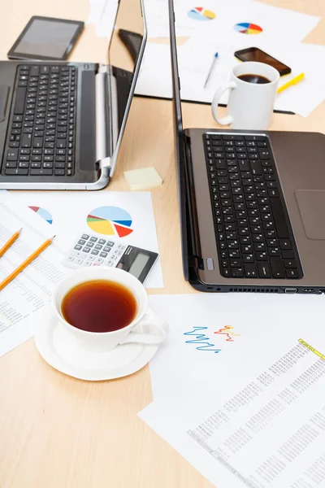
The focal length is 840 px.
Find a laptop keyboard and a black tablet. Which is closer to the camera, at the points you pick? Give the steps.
Laptop keyboard: at (249, 209), depth ~ 120.6 cm
Black tablet: at (46, 39), depth ~ 154.6 cm
Compare the depths: 120.6 < 154.6
Closer: laptop keyboard
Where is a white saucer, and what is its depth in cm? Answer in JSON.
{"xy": [85, 359], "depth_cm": 100.2}
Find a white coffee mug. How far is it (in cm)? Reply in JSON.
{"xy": [123, 335], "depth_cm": 97.9}
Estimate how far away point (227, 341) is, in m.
1.05
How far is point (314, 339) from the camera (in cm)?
106.1
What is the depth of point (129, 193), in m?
1.25
